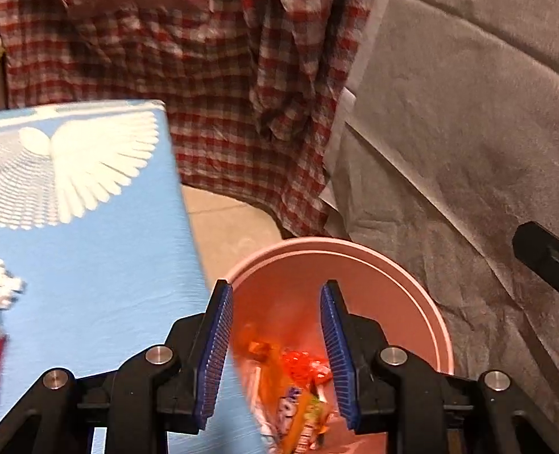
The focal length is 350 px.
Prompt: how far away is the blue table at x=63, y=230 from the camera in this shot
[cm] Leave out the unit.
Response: 27.1

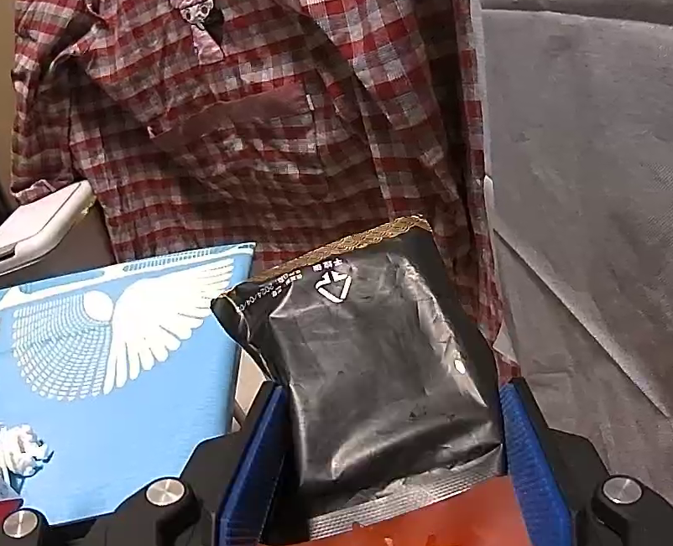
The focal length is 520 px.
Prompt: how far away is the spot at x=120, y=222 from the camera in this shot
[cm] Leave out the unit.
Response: 84.9

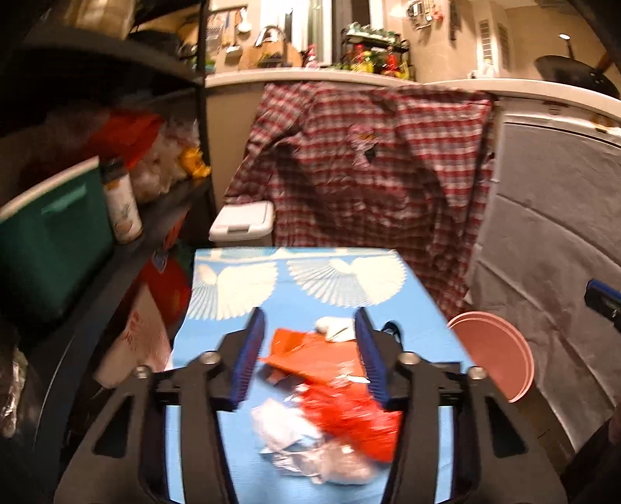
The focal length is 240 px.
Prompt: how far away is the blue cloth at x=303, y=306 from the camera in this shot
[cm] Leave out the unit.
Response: 43.9

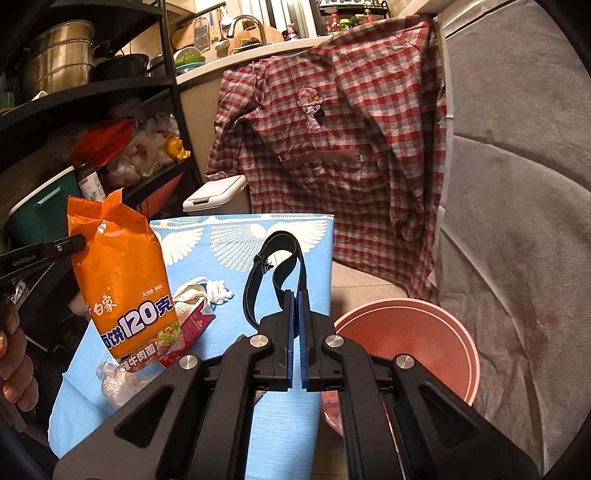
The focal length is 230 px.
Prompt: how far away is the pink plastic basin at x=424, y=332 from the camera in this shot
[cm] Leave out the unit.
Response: 33.2

